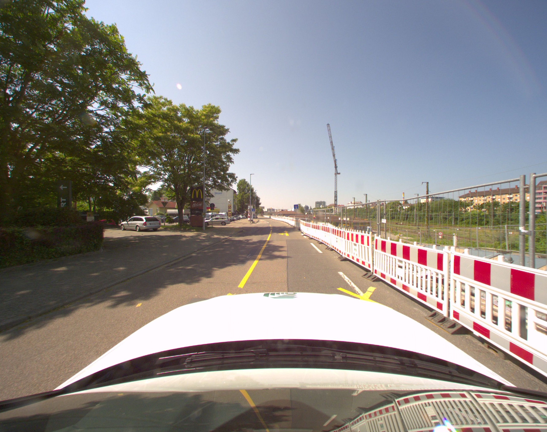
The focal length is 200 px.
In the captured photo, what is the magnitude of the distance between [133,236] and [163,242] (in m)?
4.94

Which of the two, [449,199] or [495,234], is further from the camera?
[495,234]

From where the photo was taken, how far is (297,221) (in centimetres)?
2330

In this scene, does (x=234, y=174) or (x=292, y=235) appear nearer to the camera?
(x=292, y=235)

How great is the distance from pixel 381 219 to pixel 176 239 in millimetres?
12005

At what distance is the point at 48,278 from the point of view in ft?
16.2

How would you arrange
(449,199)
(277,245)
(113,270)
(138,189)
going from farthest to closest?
(138,189)
(277,245)
(113,270)
(449,199)

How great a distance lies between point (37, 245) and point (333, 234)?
32.9 feet

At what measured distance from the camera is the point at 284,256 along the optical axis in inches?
301

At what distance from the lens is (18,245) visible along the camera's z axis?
569 cm

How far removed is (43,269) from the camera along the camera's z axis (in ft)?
18.3

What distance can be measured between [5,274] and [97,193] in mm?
6239

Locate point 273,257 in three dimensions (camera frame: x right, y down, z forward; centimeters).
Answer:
(-15, 156, 751)

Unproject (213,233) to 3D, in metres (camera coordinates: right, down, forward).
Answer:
(-5.41, 1.59, 17.45)

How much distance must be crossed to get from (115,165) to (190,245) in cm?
495

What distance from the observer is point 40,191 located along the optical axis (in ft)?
32.4

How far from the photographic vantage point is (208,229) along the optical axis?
21067mm

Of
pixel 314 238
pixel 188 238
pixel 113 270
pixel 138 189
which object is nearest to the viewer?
pixel 113 270

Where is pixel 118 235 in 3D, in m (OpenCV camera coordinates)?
(-11.90, 1.56, 15.33)

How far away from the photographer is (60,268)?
19.1 ft

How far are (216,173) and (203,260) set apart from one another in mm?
17042

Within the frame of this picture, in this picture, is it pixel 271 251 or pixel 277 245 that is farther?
pixel 277 245

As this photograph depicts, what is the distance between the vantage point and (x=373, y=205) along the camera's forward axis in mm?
5952
